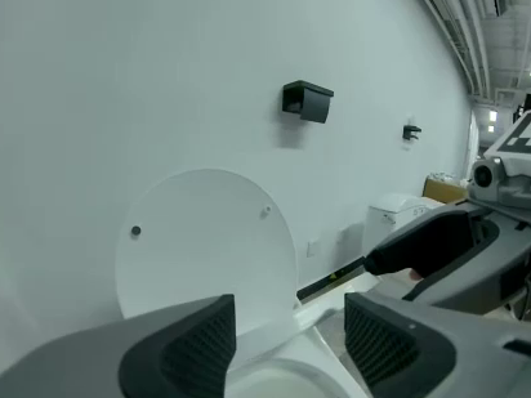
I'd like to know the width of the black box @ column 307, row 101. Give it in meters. 0.186 m
